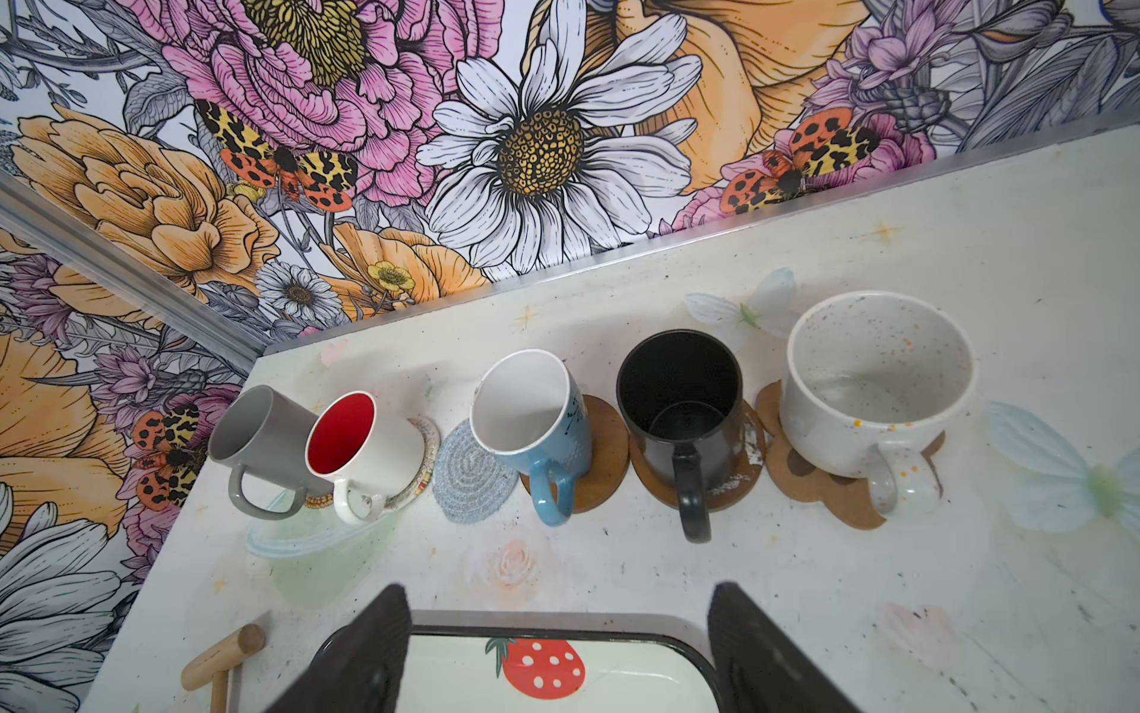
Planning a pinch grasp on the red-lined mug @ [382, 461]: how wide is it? 0.109 metres.
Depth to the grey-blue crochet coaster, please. 0.405 metres.
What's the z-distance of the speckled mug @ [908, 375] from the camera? 0.269 metres.
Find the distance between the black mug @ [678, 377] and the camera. 0.321 metres.
